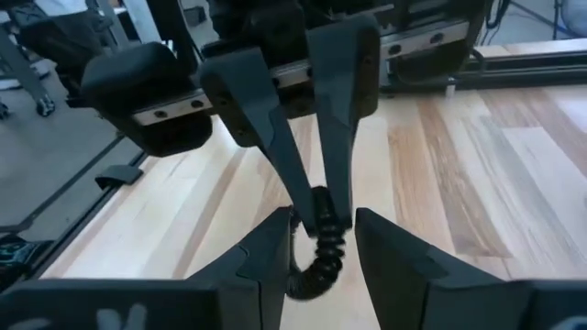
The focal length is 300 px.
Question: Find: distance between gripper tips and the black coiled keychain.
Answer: 0.020 m

